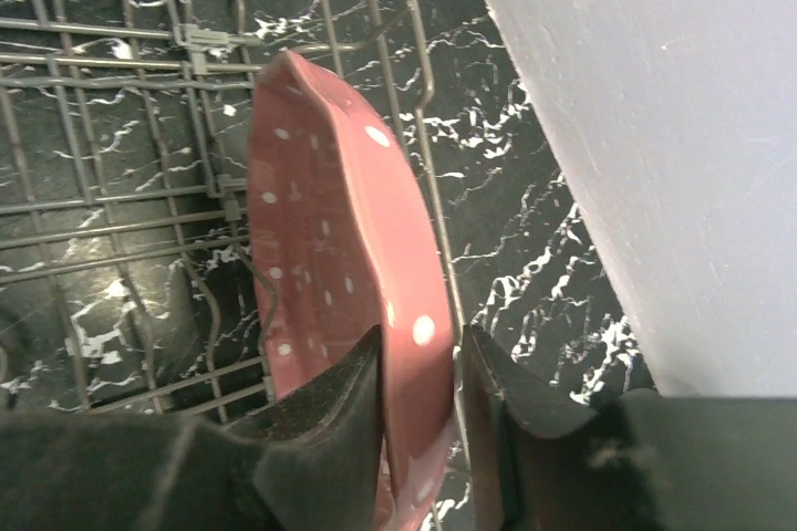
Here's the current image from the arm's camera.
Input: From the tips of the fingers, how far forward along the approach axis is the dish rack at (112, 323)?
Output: 5.2 cm
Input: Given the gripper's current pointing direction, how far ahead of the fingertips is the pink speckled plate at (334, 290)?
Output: 5.4 cm
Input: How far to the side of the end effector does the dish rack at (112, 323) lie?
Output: Left: 15.1 cm
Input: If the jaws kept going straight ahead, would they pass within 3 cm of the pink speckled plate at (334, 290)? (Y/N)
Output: N
